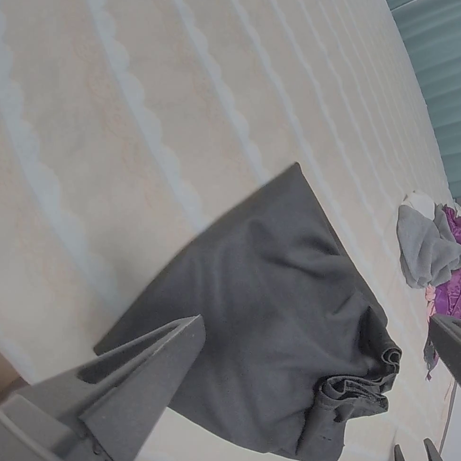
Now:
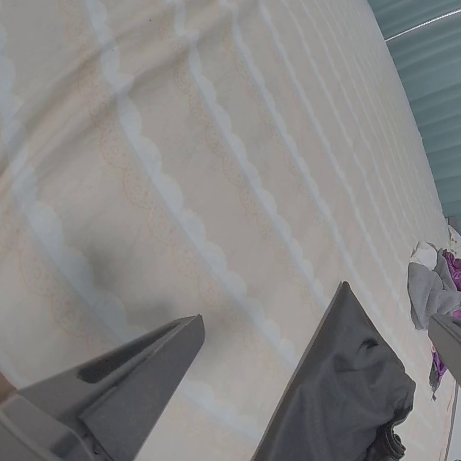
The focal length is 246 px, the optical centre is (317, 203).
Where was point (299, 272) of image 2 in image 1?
[225, 117]
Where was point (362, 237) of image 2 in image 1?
[330, 136]
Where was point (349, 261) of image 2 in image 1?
[306, 149]
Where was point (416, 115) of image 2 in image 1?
[421, 87]
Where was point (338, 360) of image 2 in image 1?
[269, 246]
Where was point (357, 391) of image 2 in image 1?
[303, 312]
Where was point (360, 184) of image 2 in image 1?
[332, 87]
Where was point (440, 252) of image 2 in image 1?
[440, 207]
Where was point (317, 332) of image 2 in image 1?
[241, 199]
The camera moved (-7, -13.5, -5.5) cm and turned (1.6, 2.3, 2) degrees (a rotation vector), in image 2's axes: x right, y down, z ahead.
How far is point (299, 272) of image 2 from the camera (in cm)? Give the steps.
Match in image 1: (225, 117)
Lens distortion: too large to triangulate
Estimated depth ≈ 24.7 cm
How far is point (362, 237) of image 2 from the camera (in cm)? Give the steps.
Match in image 1: (330, 136)
Lens distortion: small
With the camera's turn undone = (330, 136) rotated by (-1.6, -2.3, -2) degrees = (318, 143)
Disparity in y = 143 - 237 = -94 px
Pixels from centre = 143 - 203 = -60 px
Depth = (focal length * move down - pixels from centre * move ahead) / disparity = (246 * (-13.5) - (-60) * (-5.5)) / (-94) = (-3321 - 330) / (-94) = -3651 / (-94) = 38.8 cm
